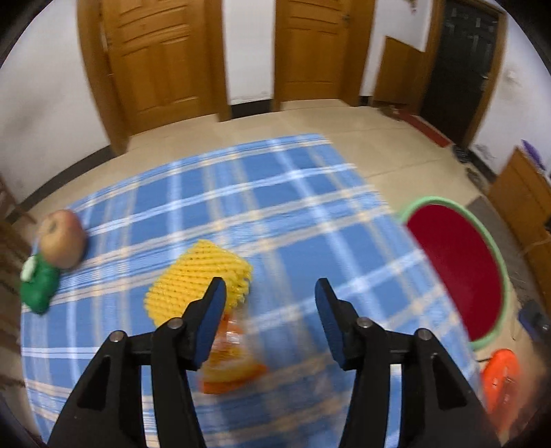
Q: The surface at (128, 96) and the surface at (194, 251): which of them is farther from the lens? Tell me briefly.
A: The surface at (128, 96) is further.
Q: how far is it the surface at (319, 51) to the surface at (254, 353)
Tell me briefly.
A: Roughly 2178 mm in a straight line.
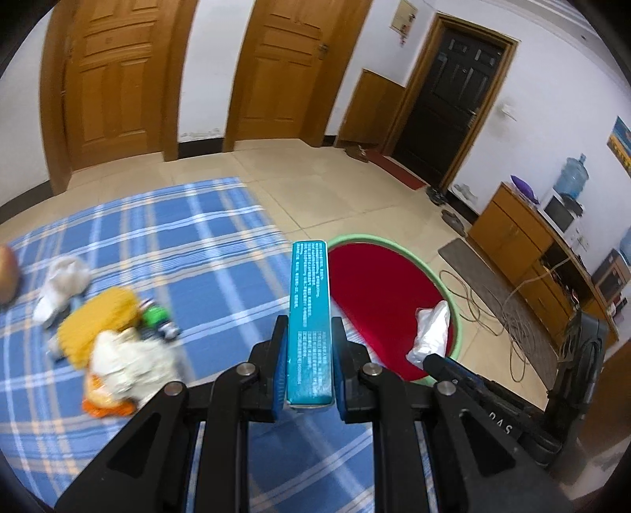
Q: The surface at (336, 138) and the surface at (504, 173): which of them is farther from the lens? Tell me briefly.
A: The surface at (336, 138) is further.
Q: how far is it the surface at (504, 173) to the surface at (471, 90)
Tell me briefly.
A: Roughly 937 mm in a straight line.
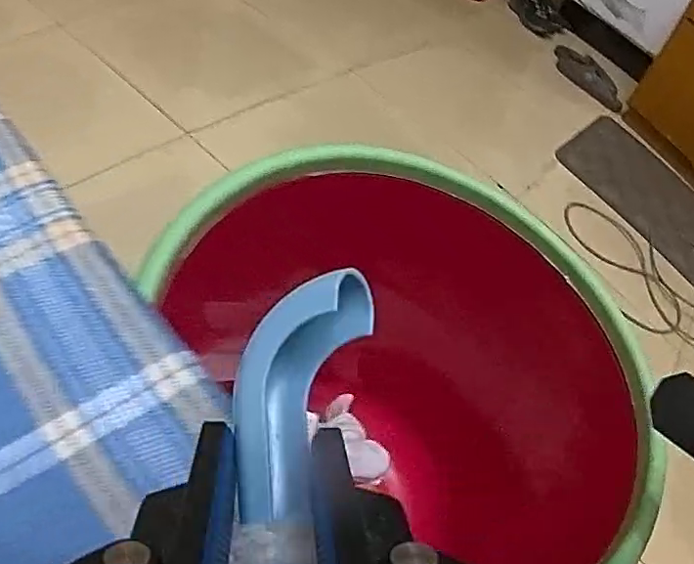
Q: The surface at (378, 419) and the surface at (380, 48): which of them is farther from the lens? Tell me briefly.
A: The surface at (380, 48) is further.
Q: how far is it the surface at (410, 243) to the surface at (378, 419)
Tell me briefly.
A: Roughly 178 mm in a straight line.
